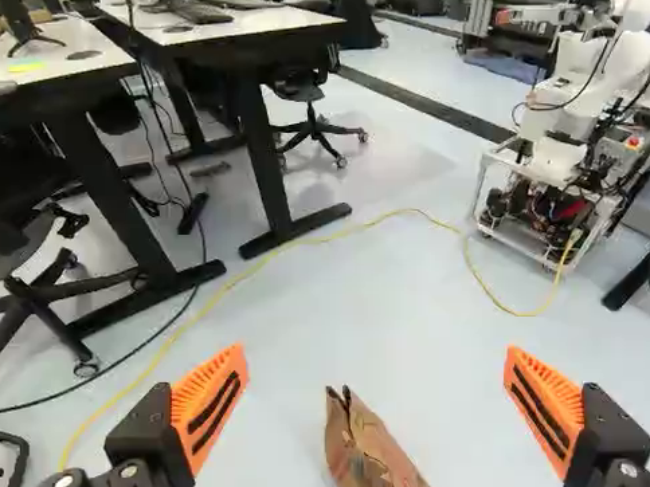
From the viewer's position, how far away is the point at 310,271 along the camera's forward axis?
138.1 cm

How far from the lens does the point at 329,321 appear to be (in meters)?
1.18

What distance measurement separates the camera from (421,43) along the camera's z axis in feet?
14.35

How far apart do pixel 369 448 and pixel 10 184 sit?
1073mm

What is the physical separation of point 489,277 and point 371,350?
0.61 metres

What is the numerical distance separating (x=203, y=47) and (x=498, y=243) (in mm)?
1288

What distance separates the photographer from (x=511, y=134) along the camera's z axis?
2.23m

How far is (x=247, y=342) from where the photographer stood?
114.3 centimetres

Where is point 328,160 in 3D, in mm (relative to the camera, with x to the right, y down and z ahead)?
(32, -519, 2135)

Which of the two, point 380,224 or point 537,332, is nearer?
point 537,332

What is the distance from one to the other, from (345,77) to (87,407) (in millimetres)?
3371

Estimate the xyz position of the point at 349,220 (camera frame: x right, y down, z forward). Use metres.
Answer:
(0.128, -0.112, 1.634)

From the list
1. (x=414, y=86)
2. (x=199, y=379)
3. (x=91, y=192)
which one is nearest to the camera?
(x=199, y=379)

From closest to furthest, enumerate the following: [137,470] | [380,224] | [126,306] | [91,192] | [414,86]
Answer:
[137,470]
[91,192]
[126,306]
[380,224]
[414,86]

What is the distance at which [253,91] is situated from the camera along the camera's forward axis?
108.8cm

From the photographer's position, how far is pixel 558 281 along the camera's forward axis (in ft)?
3.90

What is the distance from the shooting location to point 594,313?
105.7 centimetres

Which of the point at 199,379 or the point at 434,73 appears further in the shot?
the point at 434,73

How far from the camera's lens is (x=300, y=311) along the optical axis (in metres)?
1.22

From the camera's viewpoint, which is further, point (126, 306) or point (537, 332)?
point (126, 306)

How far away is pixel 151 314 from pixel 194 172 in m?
1.07

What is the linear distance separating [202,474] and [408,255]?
1.06 meters

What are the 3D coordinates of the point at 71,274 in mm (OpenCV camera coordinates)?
(-1062, 142, 1520)
